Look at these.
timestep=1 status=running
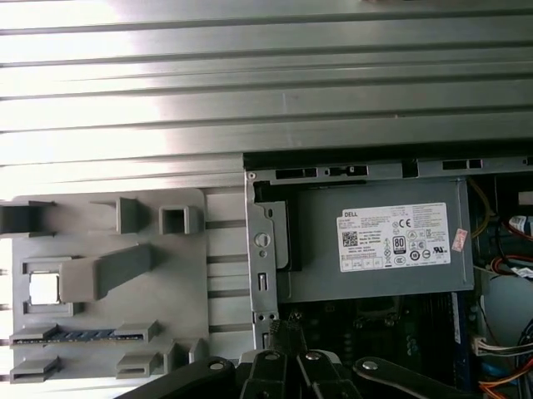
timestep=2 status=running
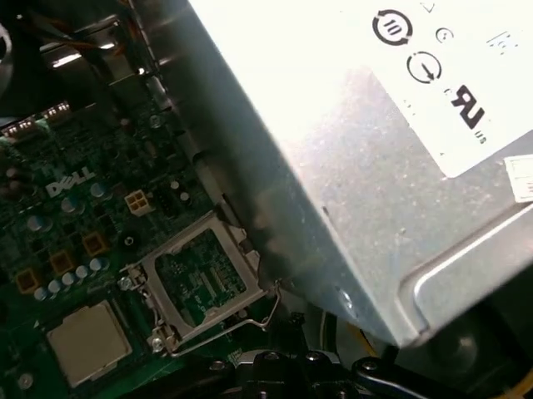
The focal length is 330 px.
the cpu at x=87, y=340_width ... 33 mm.
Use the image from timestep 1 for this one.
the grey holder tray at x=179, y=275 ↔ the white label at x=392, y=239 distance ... 243 mm.
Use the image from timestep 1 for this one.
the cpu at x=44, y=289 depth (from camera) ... 356 mm.
